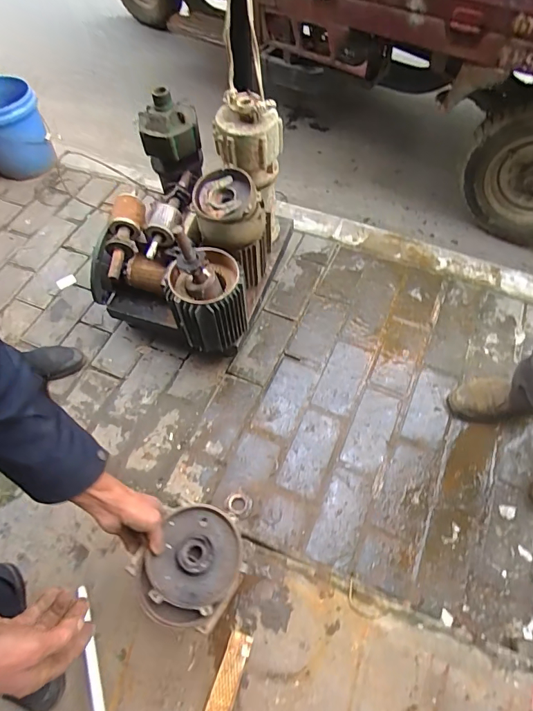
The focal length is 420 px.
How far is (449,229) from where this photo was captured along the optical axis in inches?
71.51

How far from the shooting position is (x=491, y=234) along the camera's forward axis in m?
1.786

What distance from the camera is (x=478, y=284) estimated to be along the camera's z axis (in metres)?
1.412

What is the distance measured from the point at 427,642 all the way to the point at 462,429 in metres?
0.547

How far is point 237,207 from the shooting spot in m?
1.042

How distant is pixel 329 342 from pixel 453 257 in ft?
1.943

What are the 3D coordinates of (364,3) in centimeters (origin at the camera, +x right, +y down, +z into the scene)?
(34.7, -124.2, 149.1)

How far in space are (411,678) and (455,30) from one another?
1765 millimetres

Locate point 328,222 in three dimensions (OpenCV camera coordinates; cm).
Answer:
(23.9, -51.4, 162.4)

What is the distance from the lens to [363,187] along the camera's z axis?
78.51 inches

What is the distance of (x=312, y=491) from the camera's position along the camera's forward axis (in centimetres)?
103.9

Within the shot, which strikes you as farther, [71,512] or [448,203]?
[448,203]

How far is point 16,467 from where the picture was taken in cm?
50.7

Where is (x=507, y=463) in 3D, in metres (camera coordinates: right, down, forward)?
(0.626, 0.280, 1.078)

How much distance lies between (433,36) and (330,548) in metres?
1.587

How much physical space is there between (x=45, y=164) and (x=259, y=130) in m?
1.280

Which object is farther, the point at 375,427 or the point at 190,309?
the point at 375,427

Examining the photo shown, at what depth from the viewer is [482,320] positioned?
52.37 inches

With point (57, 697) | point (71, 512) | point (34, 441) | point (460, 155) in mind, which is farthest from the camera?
point (460, 155)

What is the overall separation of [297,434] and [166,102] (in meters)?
0.953

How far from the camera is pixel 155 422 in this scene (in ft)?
3.803

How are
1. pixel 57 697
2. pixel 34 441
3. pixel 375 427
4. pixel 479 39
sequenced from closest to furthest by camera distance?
pixel 34 441 < pixel 57 697 < pixel 375 427 < pixel 479 39

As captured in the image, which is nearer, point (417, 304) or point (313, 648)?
point (313, 648)
